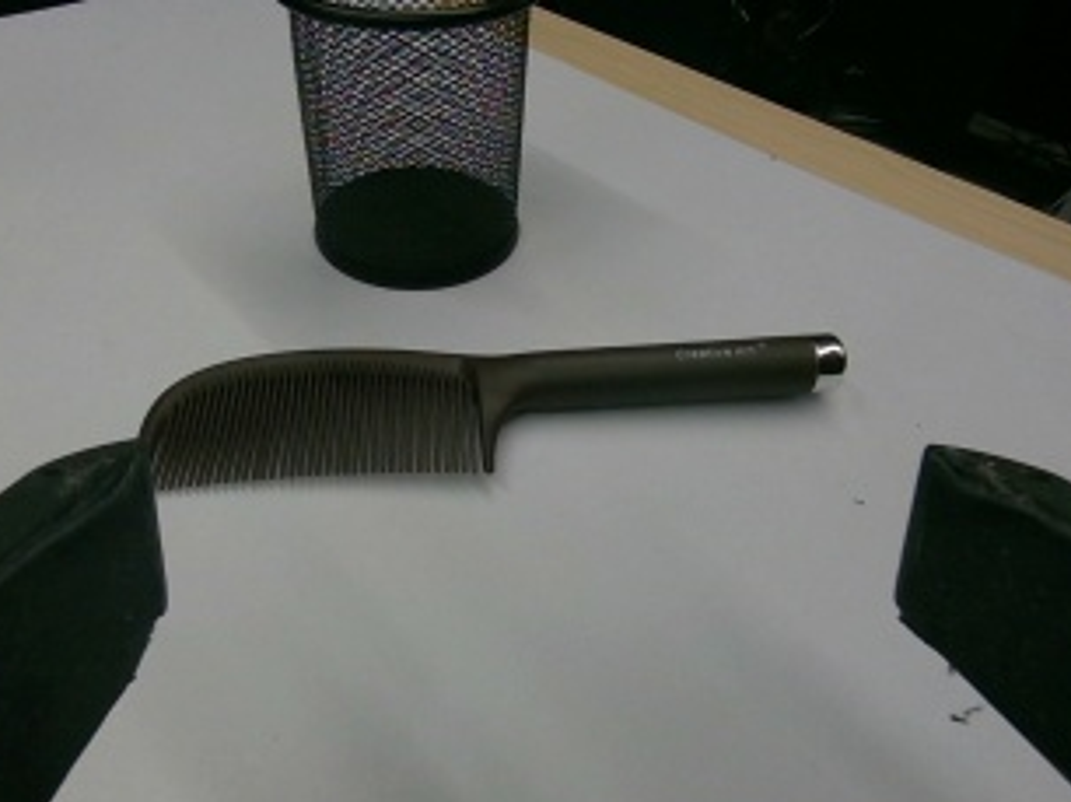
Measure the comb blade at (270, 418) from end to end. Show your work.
Physical size ~ 10.1 cm
Edge pixels: (144, 427), (476, 406)
Size in pixels = sqrt((476 - 144)**2 + (427 - 406)**2) = 333 px
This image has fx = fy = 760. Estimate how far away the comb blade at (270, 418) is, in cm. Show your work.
Depth = focal length * physical size / size in pixels = 760 * 10.1 / 333 = 23.1 cm
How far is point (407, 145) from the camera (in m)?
0.25
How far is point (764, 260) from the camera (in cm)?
30.1
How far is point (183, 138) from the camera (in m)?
0.37
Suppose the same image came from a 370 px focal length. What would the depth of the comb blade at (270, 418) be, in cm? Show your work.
Depth = focal length * physical size / size in pixels = 370 * 10.1 / 333 = 11.2 cm
